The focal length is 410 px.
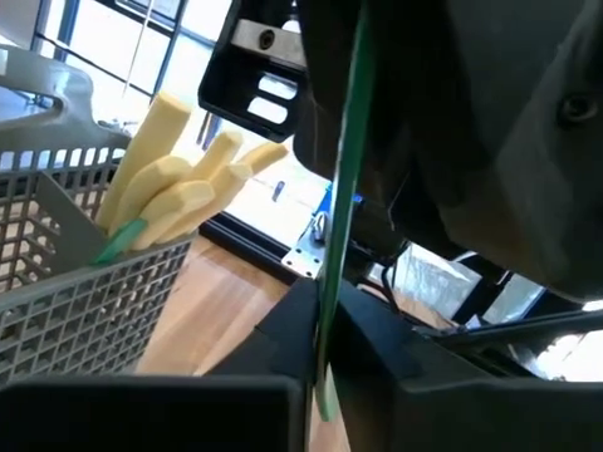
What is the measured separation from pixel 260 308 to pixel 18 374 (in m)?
0.30

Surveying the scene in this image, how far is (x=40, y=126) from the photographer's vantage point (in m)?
0.22

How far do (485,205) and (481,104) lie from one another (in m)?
0.02

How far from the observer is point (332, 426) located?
14.30 inches

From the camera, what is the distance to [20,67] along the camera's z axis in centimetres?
20.0

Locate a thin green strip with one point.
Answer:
(343, 188)

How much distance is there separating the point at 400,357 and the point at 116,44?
3511 millimetres

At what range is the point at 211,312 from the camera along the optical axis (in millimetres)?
422

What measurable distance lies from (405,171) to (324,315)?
3.5 centimetres

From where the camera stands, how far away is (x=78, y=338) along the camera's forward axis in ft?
0.72

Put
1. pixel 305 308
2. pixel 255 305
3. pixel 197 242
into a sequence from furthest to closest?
pixel 197 242 > pixel 255 305 > pixel 305 308

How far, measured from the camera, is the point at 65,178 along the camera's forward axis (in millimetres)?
249

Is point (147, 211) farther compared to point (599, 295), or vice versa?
point (147, 211)

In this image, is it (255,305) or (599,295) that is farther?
(255,305)

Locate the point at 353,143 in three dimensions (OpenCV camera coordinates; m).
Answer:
(0.009, -0.014, 0.071)

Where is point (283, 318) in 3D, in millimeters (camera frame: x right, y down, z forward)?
(-4, 18, 79)

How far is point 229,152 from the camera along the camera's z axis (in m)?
0.21

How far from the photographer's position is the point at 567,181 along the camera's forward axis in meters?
0.07
